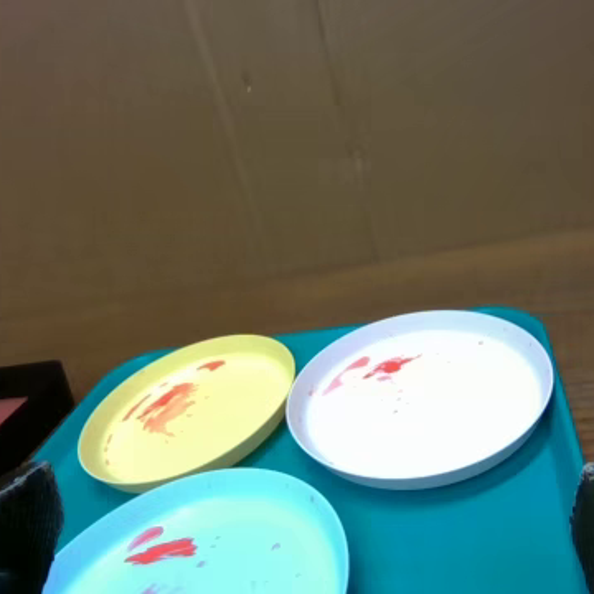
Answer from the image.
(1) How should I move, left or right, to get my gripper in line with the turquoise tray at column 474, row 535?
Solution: Right.
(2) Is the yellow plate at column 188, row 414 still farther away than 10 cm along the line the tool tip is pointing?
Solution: Yes.
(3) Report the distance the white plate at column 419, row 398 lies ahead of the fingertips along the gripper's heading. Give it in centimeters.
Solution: Roughly 25.0 cm.
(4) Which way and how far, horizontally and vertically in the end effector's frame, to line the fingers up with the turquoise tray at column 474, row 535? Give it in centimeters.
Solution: 8.4 cm right / 16.2 cm down.
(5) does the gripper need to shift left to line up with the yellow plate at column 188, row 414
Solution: Yes.
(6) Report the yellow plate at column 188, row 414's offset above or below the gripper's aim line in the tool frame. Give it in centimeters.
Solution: 21.0 cm down.
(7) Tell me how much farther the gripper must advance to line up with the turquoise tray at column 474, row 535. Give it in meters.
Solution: Roughly 0.133 m.
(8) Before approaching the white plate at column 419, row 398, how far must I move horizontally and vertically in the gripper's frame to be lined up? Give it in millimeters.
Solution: 75 mm right / 158 mm down.
